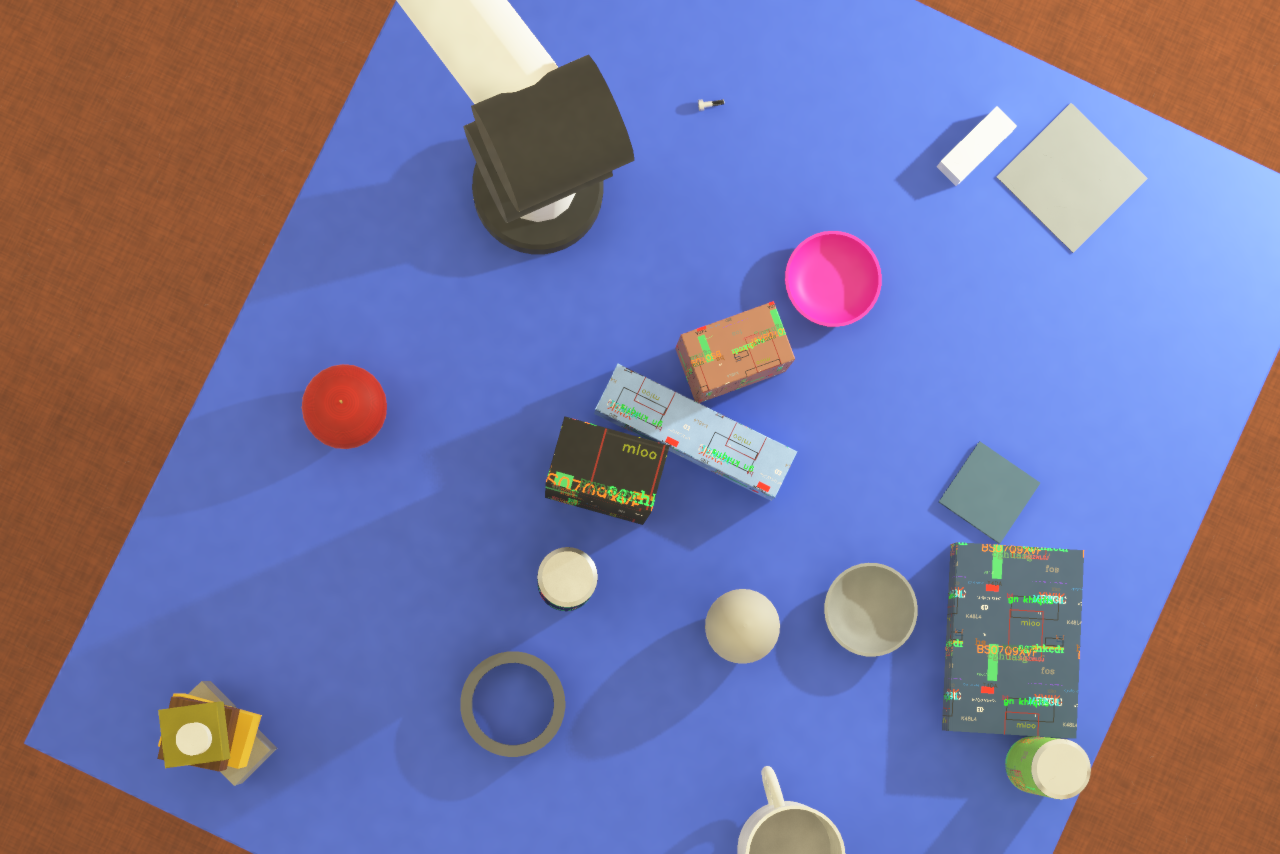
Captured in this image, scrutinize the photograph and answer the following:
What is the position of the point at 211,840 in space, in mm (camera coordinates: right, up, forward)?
(-548, -528, 3225)

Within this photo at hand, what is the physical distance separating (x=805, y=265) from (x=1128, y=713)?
1142 millimetres

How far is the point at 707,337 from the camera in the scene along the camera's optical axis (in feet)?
7.536

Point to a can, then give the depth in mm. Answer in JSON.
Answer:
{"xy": [566, 579], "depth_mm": 2230}

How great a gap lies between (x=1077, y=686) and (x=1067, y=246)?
0.420 metres

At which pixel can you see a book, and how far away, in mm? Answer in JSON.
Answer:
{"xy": [1013, 640], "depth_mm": 2340}

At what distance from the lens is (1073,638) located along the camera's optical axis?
2343 mm

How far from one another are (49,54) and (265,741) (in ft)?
4.443

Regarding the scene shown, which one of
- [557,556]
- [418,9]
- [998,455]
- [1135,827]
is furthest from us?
[1135,827]

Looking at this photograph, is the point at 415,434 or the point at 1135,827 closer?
the point at 415,434

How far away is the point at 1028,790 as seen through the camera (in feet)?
7.559

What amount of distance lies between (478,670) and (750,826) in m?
0.287

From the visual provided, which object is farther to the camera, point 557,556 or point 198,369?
point 198,369

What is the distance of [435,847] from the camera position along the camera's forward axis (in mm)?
2334

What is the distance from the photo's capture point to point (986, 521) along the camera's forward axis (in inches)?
93.64

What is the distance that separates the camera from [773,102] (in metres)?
2.419

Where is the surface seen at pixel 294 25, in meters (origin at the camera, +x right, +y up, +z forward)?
(-0.457, 0.531, 3.338)

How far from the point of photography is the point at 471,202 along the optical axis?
2397mm

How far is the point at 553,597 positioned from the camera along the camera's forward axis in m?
2.228
